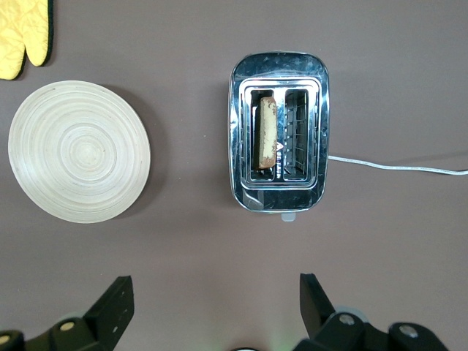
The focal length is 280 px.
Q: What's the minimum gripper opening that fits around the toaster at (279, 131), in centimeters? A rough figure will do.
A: 16 centimeters
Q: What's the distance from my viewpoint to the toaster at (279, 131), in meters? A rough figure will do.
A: 0.43 meters
